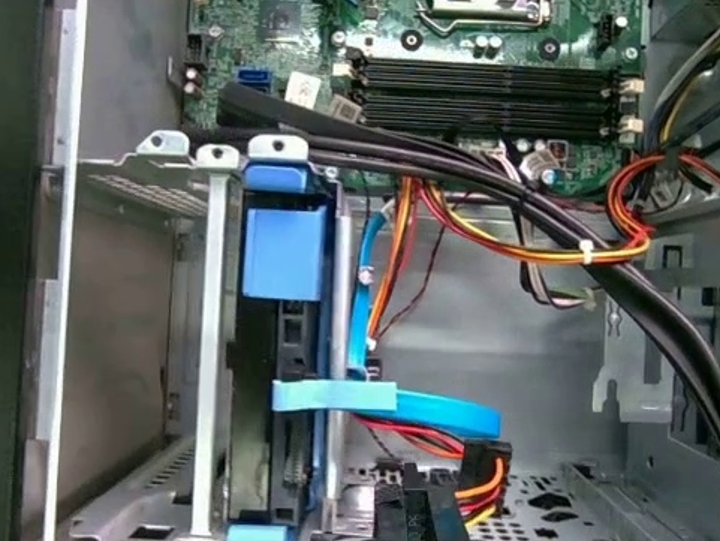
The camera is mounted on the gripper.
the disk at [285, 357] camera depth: 0.179 m
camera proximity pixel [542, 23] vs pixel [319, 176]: Pixel [319, 176]
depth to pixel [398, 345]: 0.331 m
